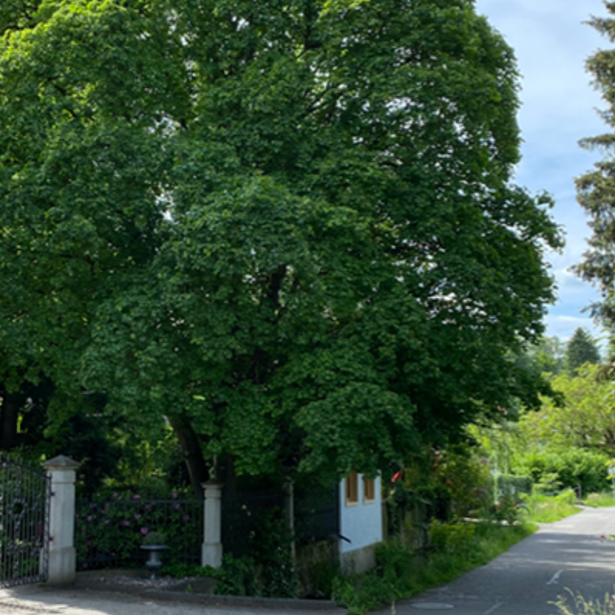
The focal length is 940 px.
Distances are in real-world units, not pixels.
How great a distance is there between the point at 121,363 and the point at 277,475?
4951mm

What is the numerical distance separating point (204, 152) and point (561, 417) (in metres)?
54.1

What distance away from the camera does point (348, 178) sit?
48.7 ft

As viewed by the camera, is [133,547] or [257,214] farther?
[133,547]

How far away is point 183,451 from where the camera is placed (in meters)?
18.2

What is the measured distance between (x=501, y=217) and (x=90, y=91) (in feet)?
24.0

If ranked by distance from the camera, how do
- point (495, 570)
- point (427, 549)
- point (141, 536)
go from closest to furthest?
1. point (141, 536)
2. point (495, 570)
3. point (427, 549)

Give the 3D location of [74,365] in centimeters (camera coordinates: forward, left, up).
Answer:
(1452, 367, -91)

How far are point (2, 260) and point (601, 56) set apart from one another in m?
16.3

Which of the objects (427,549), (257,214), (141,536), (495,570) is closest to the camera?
(257,214)

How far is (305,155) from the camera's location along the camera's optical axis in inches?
594

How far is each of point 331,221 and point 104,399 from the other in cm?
853

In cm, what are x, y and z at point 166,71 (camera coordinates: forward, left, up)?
(1573, 239, 398)

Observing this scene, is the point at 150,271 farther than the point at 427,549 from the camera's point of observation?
No

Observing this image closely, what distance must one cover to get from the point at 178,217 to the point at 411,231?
389cm

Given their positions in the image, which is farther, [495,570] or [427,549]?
[427,549]

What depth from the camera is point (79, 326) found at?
50.1ft

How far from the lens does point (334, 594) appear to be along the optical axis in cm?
1471

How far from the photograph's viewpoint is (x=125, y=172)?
14.4m

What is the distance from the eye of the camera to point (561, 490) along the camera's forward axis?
6383cm

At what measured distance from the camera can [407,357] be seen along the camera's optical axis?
15.0 m

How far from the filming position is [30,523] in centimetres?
1504

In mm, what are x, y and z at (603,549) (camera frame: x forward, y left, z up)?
(28098, -8663, -7117)
